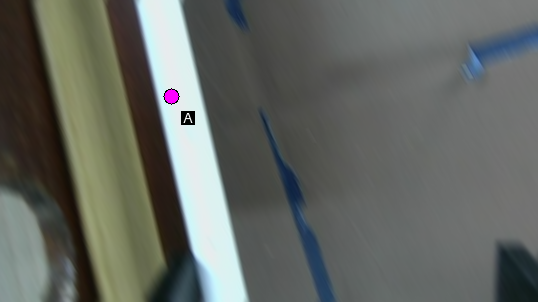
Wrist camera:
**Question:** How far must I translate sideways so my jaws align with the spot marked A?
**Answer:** 5.0 centimeters to the left

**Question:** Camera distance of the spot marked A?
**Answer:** about 13.3 centimeters

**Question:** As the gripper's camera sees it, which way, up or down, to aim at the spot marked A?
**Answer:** up

